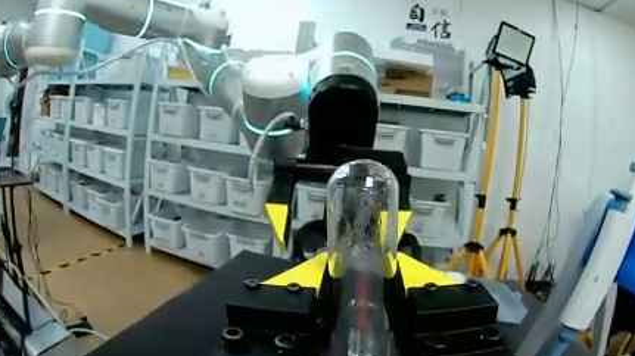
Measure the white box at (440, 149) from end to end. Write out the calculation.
Physical span ≈ 25.1 cm
Edges: (421, 148), (462, 152)
Span in pixels = √((462 - 421)² + (152 - 148)²) = 41 px
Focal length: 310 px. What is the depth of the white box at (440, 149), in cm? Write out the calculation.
Depth = focal length · physical span / span in pixels = 310 · 25.1 / 41 = 189.8 cm
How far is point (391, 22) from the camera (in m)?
2.35
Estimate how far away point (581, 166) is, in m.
2.17
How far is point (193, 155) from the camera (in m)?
2.40
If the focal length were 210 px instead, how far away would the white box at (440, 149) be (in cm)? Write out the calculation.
Depth = focal length · physical span / span in pixels = 210 · 25.1 / 41 = 128.6 cm
